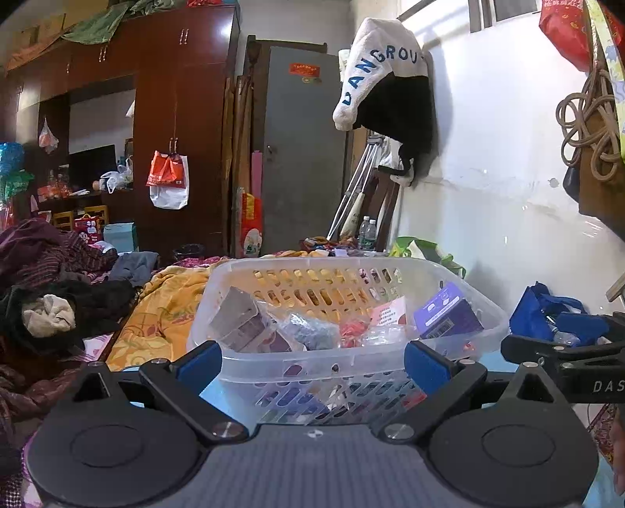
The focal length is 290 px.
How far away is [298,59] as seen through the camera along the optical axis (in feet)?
6.890

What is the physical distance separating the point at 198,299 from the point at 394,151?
3.622 feet

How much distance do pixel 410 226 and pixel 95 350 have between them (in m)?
1.515

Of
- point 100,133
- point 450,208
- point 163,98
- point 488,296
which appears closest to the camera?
point 488,296

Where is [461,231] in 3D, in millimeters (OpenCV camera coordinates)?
(595, -186, 1044)

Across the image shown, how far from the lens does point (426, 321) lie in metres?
0.233

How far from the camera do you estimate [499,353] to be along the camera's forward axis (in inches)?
15.35

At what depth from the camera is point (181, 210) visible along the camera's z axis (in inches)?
85.97

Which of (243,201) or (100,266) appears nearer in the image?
(100,266)

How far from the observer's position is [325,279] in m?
0.367

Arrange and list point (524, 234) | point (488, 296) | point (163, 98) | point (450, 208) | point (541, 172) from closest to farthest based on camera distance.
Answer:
point (541, 172), point (524, 234), point (488, 296), point (450, 208), point (163, 98)

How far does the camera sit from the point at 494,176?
0.826 m

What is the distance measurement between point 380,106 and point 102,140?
2.703 metres

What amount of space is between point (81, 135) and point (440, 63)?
3.216 meters

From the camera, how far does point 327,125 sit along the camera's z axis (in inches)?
95.30

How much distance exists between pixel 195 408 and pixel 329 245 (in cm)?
177.0

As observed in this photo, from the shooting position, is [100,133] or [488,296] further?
[100,133]

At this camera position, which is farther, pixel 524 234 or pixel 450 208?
pixel 450 208

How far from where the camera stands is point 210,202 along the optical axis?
221.6 centimetres

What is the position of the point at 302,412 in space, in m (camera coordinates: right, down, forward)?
(-0.008, 0.115, 0.231)

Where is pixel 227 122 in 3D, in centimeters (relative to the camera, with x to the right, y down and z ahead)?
(-69.9, -129.0, 209.1)

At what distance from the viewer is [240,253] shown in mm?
2552

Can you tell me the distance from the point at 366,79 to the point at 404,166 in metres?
0.461
